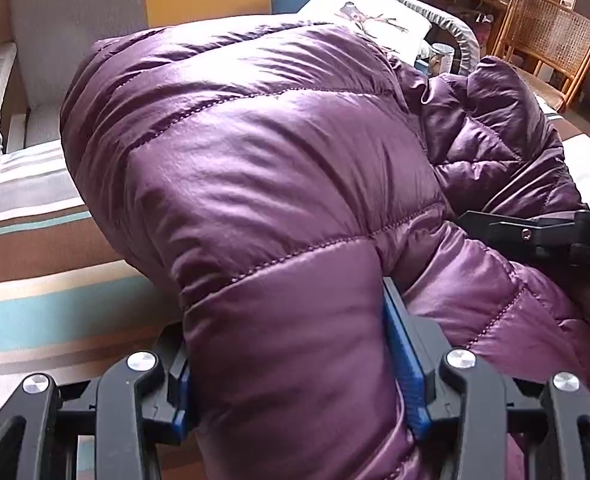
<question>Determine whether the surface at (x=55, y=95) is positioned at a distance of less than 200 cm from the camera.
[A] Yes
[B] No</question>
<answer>[A] Yes</answer>
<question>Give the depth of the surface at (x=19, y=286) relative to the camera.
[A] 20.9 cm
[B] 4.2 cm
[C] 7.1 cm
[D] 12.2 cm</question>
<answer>[A] 20.9 cm</answer>
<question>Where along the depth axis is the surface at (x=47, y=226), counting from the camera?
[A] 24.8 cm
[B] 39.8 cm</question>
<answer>[A] 24.8 cm</answer>
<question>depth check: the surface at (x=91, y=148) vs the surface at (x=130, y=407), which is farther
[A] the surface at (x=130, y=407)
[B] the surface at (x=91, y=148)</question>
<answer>[B] the surface at (x=91, y=148)</answer>
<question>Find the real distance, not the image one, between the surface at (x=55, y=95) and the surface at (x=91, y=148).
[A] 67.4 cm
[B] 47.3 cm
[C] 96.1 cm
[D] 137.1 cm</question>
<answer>[C] 96.1 cm</answer>
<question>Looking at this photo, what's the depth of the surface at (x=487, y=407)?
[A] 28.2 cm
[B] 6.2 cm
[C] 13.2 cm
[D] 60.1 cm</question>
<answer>[B] 6.2 cm</answer>
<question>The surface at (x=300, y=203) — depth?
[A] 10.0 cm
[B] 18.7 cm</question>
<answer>[A] 10.0 cm</answer>
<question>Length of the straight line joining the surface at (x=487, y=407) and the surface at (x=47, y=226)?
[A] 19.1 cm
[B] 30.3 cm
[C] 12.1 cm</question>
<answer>[B] 30.3 cm</answer>
